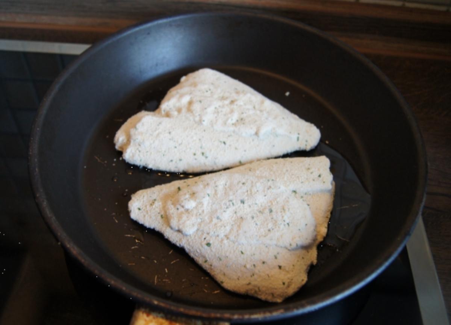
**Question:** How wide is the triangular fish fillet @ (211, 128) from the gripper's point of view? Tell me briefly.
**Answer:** Probably around 7.7cm.

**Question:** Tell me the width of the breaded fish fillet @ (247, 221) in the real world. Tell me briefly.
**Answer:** Roughly 8.8cm.

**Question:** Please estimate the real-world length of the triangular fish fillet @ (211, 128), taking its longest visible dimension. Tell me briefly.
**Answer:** Roughly 14.9cm.

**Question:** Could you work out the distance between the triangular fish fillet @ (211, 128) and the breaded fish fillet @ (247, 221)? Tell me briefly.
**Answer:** Best guess: 9.0cm.

